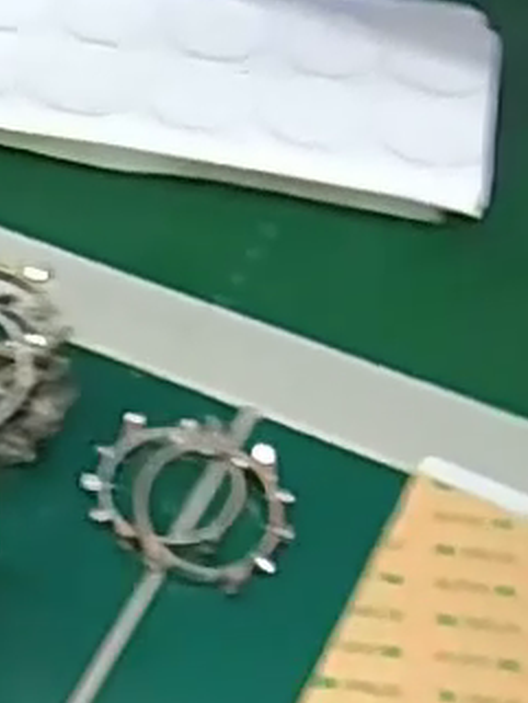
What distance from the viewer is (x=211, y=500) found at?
416 millimetres

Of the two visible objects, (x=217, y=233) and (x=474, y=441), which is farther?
(x=217, y=233)

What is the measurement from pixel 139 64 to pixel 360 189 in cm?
11.1

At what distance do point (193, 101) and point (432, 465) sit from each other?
7.69 inches

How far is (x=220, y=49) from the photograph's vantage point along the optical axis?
55.8 cm

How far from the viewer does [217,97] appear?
545 mm

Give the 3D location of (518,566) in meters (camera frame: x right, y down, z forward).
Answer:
(0.080, 0.068, 0.412)

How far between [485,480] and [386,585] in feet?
0.176

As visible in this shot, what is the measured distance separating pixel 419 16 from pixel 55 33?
0.513 feet

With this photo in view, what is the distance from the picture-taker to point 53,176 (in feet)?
1.754

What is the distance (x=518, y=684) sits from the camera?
38.2cm

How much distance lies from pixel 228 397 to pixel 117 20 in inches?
8.03

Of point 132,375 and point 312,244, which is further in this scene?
point 312,244

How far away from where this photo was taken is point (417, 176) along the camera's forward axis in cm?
52.4

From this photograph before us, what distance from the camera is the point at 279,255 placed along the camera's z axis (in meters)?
0.525

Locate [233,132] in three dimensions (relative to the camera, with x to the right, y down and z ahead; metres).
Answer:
(-0.013, -0.088, 0.536)

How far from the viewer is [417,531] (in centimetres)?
41.9

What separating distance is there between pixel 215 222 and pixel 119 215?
0.039 meters

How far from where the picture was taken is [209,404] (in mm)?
448

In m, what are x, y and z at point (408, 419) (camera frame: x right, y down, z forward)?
(0.049, 0.023, 0.447)
